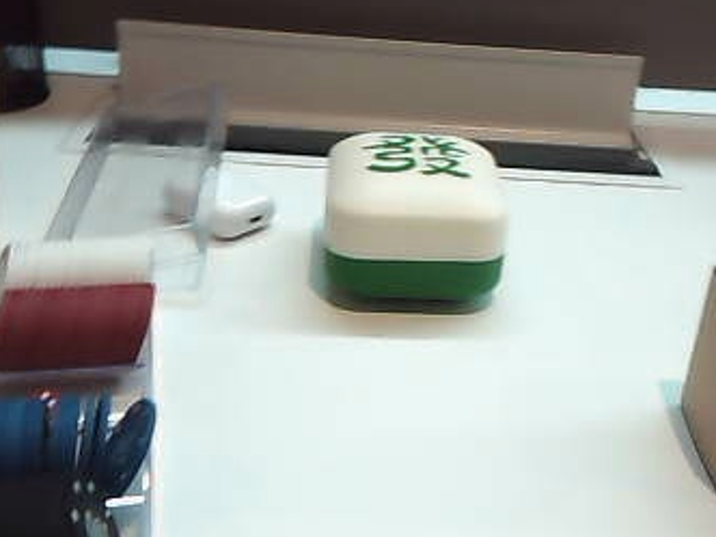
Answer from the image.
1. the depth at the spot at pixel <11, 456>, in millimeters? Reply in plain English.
The camera is separated from the spot at pixel <11, 456> by 306 millimeters.
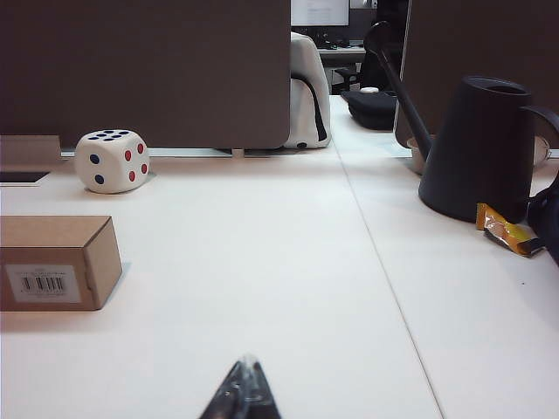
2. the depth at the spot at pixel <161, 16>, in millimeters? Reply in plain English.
The camera is separated from the spot at pixel <161, 16> by 655 millimeters.
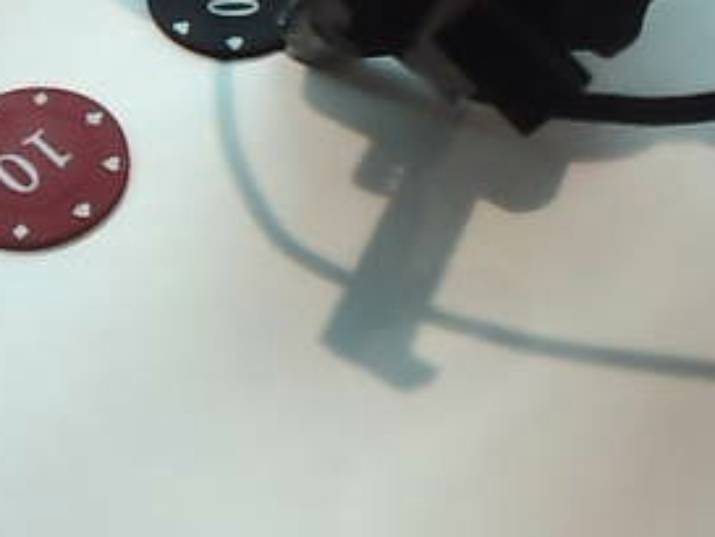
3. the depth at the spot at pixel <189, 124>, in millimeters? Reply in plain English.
The camera is separated from the spot at pixel <189, 124> by 245 millimeters.
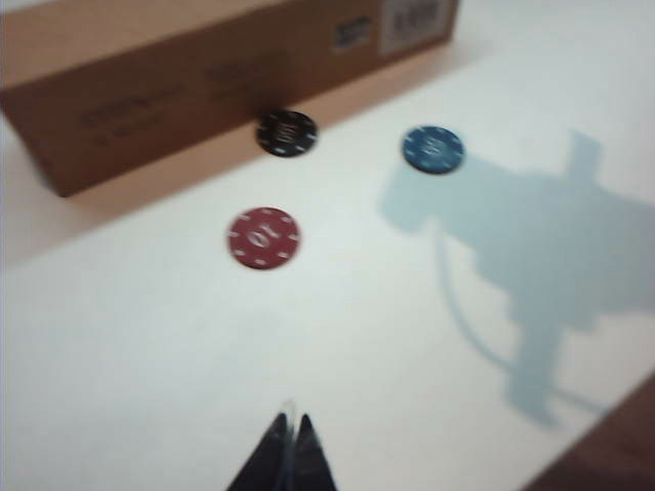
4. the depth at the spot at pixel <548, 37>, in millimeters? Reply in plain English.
The camera is separated from the spot at pixel <548, 37> by 358 millimeters.
